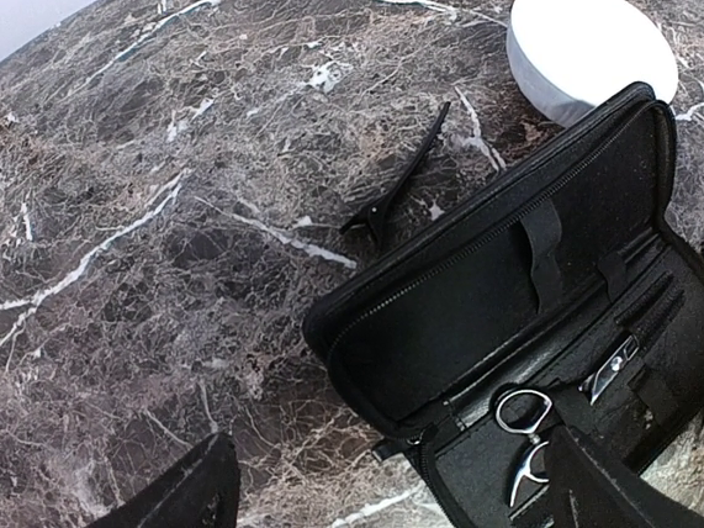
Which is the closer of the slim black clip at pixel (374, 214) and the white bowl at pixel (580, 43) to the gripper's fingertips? slim black clip
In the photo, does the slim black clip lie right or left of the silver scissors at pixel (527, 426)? left
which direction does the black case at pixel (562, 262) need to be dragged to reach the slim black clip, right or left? left
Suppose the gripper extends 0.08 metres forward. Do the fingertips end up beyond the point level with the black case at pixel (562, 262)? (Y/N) N
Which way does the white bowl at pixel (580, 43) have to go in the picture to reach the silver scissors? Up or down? down
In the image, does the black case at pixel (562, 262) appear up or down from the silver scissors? up
